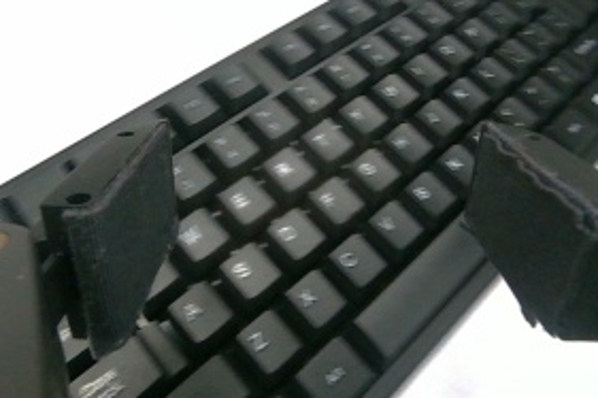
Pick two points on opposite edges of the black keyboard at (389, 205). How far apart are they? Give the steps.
Actual span ≈ 13.0 cm
Edge pixels: (287, 27), (455, 321)
Span in the image = √((455 − 287)² + (321 − 27)²) = 339 px
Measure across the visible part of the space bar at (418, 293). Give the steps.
Actual span ≈ 1.5 cm
Edge pixels: (401, 276), (437, 312)
Span in the image = √((437 − 401)² + (312 − 276)²) = 51 px
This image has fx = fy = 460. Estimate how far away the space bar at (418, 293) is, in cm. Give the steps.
Distance = focal length × actual span / span in the image = 460 × 1.5 / 51 = 13.5 cm
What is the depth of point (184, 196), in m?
0.148
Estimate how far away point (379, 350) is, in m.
0.135
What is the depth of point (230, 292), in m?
0.139
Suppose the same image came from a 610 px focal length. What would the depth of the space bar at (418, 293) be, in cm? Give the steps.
Distance = focal length × actual span / span in the image = 610 × 1.5 / 51 = 17.9 cm
